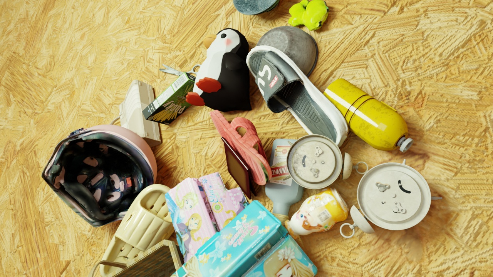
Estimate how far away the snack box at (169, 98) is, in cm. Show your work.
Edge pixels: (148, 120), (195, 76)
Physical size ≈ 15.3 cm
Size in the image = √((195 - 148)² + (120 - 76)²) = 64 px
Focal length ≈ 350 px
Distance = focal length × physical size / size in the image = 350 × 15.3 / 64 = 83.7 cm
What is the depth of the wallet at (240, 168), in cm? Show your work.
Edge pixels: (222, 137), (251, 199)
Physical size ≈ 13.3 cm
Size in the image = √((251 - 222)² + (199 - 137)²) = 68 px
Distance = focal length × physical size / size in the image = 350 × 13.3 / 68 = 68.5 cm
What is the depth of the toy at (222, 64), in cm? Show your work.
Edge pixels: (226, 28), (226, 111)
Physical size ≈ 18.7 cm
Size in the image = 111 - 28 = 83 px
Distance = focal length × physical size / size in the image = 350 × 18.7 / 83 = 78.9 cm
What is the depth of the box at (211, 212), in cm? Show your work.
Edge pixels: (179, 249), (241, 190)
Physical size ≈ 16.5 cm
Size in the image = √((241 - 179)² + (249 - 190)²) = 86 px
Distance = focal length × physical size / size in the image = 350 × 16.5 / 86 = 67.2 cm
